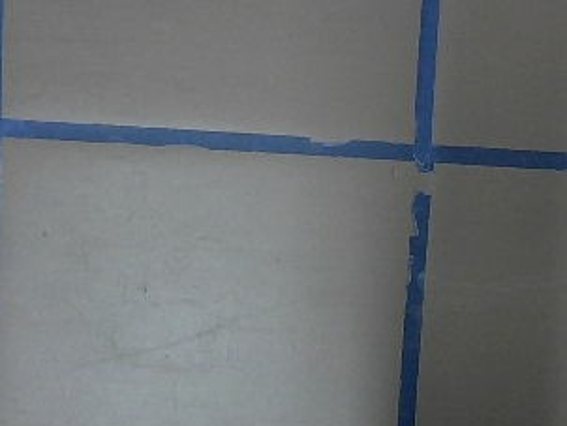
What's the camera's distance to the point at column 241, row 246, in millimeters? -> 489
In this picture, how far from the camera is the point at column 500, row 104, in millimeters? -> 472
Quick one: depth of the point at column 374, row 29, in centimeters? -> 47
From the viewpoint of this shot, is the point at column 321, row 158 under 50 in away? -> yes
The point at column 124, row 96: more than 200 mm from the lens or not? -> yes
